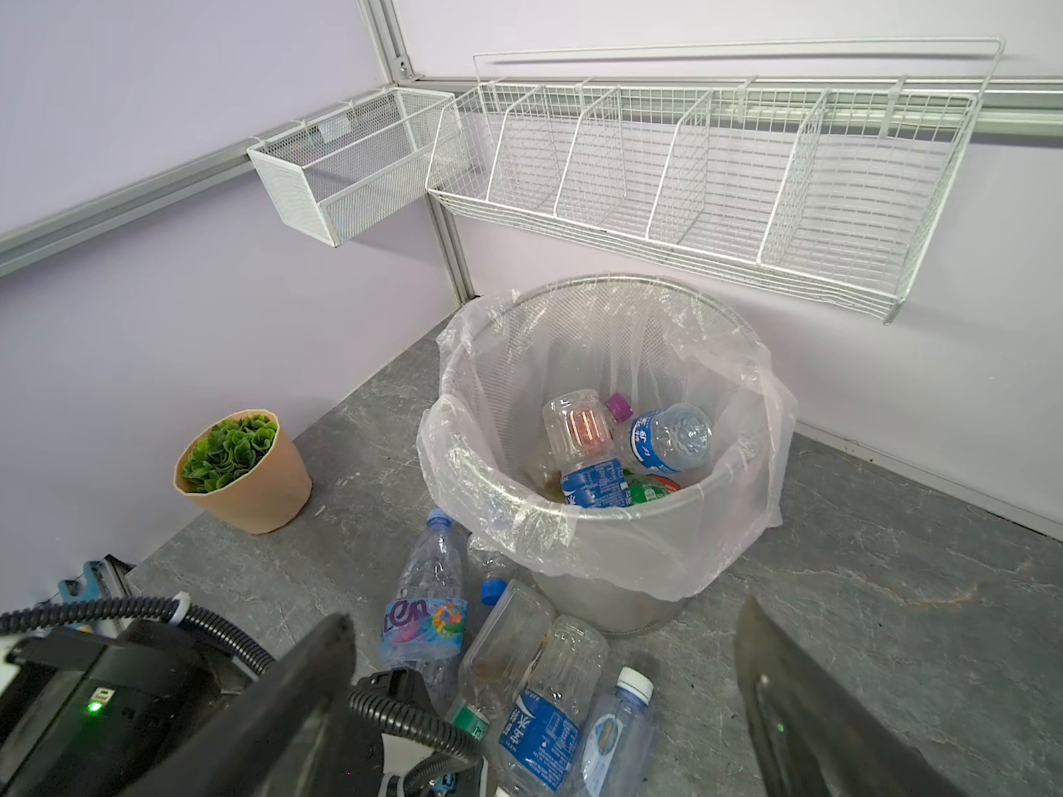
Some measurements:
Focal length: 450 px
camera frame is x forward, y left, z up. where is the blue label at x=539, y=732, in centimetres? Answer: [39.2, 0.4, -28.6]
